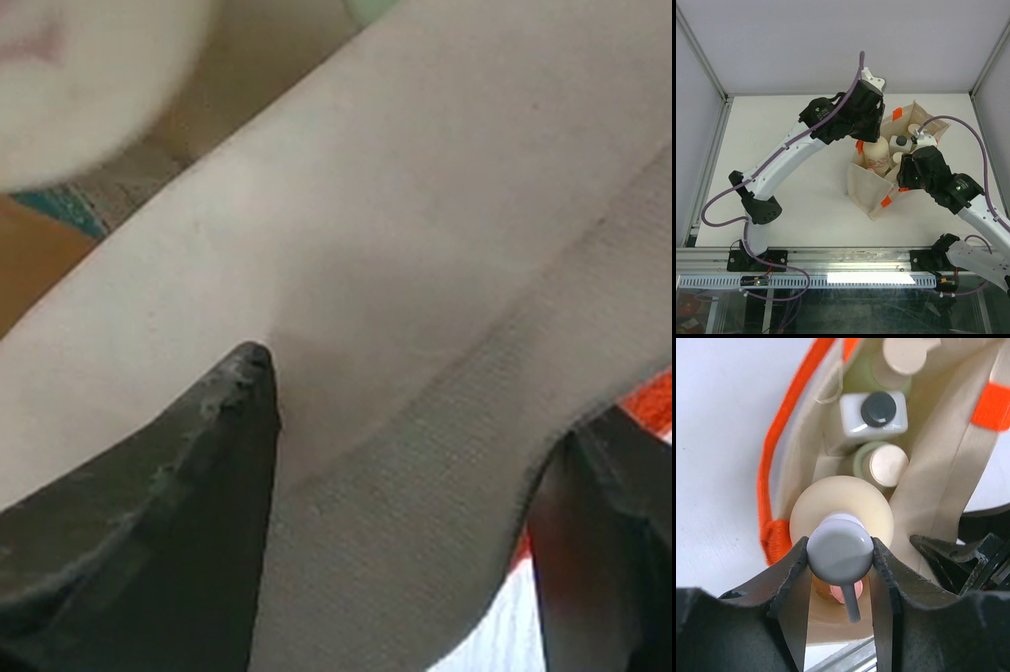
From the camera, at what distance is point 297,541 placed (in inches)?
5.34

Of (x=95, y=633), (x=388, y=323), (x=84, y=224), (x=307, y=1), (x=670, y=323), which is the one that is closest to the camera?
(x=95, y=633)

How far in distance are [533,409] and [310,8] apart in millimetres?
220

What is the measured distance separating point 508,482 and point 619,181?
0.122ft

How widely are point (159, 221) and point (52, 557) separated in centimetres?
8.2

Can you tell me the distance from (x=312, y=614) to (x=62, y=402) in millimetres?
49

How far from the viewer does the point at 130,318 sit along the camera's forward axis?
15.5cm

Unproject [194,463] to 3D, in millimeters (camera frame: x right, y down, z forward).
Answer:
(-13, 12, 102)

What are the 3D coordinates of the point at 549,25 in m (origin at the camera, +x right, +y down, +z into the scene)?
(0.026, -0.037, 0.122)

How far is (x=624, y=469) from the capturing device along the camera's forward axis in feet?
0.322

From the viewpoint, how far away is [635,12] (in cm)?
11.5

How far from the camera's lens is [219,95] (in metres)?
0.323

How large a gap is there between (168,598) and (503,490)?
5.1cm

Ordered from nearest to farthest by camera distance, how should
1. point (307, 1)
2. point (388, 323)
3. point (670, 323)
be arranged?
point (670, 323), point (388, 323), point (307, 1)

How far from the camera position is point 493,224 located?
126mm

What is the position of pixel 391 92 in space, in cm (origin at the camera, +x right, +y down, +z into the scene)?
(0.7, -3.2, 13.5)

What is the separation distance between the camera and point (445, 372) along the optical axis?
0.129 metres

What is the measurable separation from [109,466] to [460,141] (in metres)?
0.059

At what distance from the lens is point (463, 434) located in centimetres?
12.7

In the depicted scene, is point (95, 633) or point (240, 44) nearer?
point (95, 633)

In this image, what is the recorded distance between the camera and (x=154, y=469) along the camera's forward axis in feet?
0.329

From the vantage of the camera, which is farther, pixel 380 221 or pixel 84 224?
pixel 84 224

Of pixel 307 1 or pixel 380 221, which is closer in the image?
pixel 380 221
